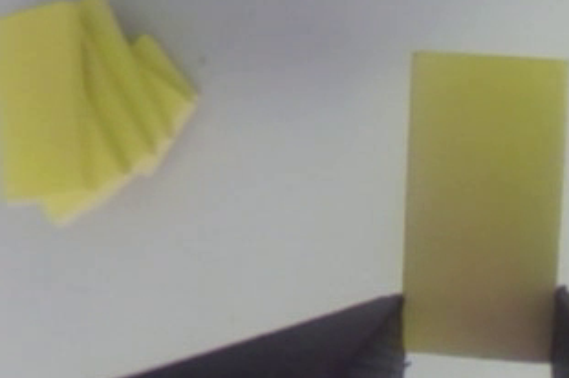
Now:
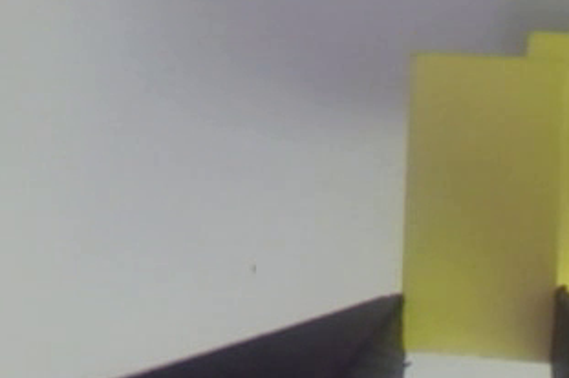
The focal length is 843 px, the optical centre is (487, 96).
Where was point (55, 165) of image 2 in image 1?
out of view
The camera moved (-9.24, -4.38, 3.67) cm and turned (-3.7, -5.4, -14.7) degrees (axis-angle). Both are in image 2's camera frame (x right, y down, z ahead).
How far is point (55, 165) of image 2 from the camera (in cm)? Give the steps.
In image 1: out of view, so can't triangulate
Depth by eye ≈ 17.2 cm
